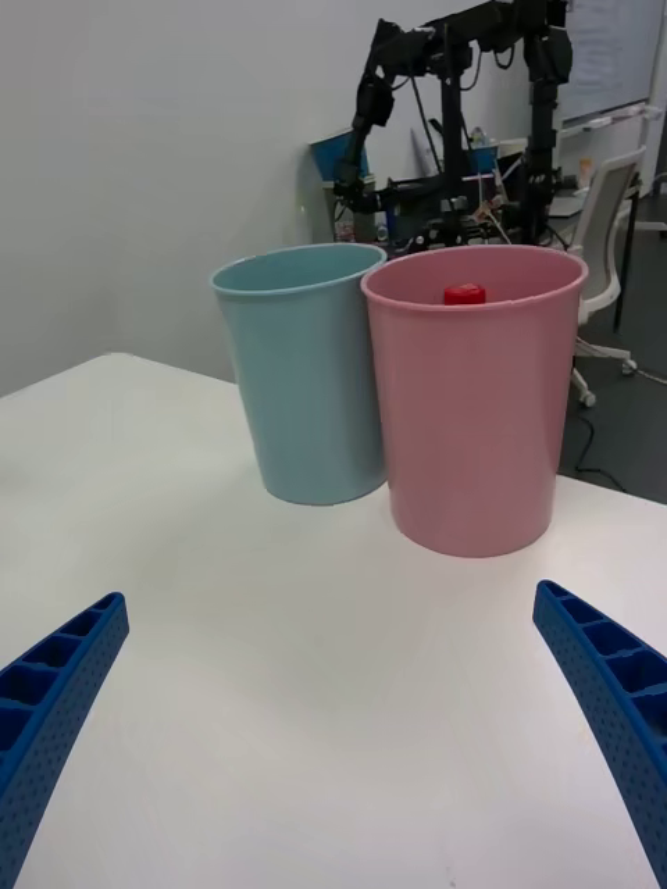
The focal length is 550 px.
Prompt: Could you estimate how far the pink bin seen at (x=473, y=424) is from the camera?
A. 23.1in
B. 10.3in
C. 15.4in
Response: C. 15.4in

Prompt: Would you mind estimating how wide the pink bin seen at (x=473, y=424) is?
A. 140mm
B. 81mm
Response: A. 140mm

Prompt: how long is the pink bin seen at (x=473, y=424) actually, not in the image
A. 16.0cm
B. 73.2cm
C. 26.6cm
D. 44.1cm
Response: C. 26.6cm

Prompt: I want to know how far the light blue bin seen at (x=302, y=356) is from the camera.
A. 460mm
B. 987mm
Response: A. 460mm

